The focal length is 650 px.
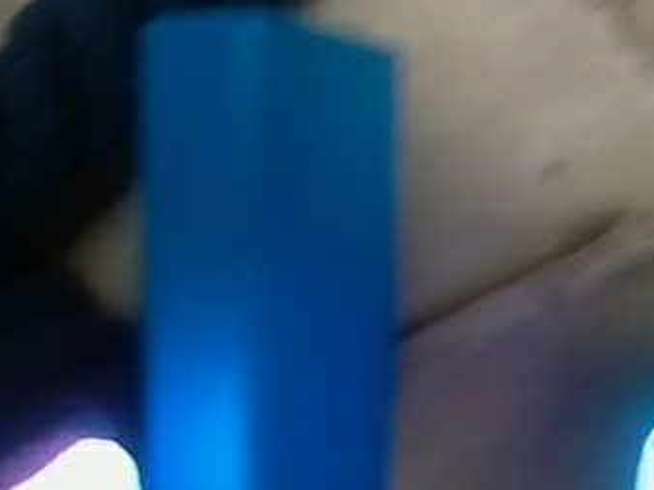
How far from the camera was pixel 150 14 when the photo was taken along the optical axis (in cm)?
6.6

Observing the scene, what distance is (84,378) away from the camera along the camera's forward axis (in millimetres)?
85

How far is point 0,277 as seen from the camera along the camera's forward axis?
82mm

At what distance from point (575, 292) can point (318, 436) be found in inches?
1.59

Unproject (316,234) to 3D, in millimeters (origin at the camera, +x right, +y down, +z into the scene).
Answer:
(-1, -1, 65)

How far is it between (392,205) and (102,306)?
44 mm

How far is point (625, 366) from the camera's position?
8.8 cm

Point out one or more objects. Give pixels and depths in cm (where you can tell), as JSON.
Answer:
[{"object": "blue block", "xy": [271, 317], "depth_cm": 6.1}, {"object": "rope", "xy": [55, 127]}]

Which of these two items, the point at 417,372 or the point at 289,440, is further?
the point at 417,372

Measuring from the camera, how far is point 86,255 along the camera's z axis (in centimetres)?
9.1

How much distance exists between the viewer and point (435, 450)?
0.094m

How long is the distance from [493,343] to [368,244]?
0.027 m

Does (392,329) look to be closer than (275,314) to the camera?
No

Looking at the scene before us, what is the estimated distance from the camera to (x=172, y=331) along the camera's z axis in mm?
63

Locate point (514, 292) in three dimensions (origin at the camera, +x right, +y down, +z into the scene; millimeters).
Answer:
(25, 7, 86)

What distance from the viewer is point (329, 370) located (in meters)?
0.070
